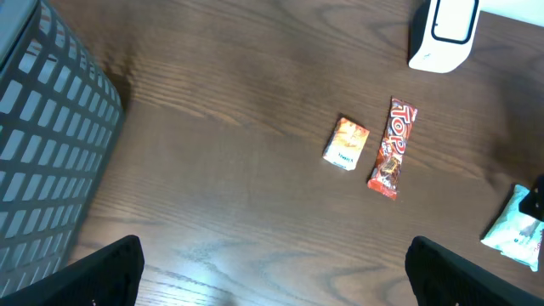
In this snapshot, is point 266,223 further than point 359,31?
No

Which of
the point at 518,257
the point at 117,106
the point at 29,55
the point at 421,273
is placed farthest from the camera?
the point at 518,257

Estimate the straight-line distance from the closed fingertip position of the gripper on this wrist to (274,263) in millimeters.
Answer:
377

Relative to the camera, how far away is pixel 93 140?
14.32 inches

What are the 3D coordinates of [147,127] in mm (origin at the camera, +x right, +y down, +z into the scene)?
(-210, -44, 458)

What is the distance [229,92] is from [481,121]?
47.6 centimetres

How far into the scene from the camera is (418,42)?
0.484 metres

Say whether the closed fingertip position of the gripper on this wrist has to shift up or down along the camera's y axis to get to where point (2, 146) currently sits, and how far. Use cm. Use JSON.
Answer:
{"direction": "up", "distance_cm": 3.9}

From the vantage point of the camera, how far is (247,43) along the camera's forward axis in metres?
0.499

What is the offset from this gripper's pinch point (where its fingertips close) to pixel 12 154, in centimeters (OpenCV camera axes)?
(-21.8, -3.3, 13.4)

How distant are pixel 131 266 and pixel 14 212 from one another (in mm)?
255

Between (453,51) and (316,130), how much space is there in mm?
269

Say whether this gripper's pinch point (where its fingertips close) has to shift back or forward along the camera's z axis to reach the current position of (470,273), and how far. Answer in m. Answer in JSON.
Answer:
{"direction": "back", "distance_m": 0.029}

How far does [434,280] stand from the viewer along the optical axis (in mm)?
79

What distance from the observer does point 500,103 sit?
0.531 metres

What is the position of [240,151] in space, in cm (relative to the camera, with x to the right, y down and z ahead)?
(-5.5, -0.3, 46.6)

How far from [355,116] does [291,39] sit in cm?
18.4

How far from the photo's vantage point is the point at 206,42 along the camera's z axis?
49.1cm

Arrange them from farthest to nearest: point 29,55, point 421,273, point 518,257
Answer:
point 518,257, point 29,55, point 421,273

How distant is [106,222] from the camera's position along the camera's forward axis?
42.9 centimetres

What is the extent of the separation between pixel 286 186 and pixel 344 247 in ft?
0.462

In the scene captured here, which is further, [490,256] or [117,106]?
[490,256]

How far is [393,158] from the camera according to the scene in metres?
0.472

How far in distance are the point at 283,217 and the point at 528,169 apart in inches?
18.64

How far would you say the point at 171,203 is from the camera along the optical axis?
0.443 meters

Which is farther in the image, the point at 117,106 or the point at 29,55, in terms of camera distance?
the point at 117,106

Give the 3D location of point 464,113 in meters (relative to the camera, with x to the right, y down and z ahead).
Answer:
(0.363, -0.076, 0.519)
